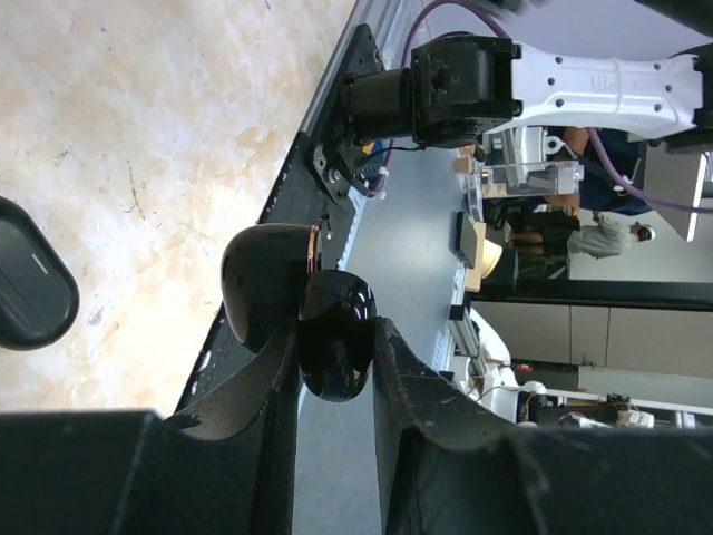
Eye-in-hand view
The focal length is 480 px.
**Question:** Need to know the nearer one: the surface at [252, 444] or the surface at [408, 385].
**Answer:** the surface at [252, 444]

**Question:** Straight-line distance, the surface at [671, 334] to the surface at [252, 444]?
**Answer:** 190.2 in

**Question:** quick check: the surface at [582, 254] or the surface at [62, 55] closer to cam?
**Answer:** the surface at [62, 55]

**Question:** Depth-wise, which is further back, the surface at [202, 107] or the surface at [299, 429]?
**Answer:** the surface at [299, 429]

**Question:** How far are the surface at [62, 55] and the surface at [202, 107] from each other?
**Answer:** 3.6 in

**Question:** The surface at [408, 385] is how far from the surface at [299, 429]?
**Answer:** 13.1 in

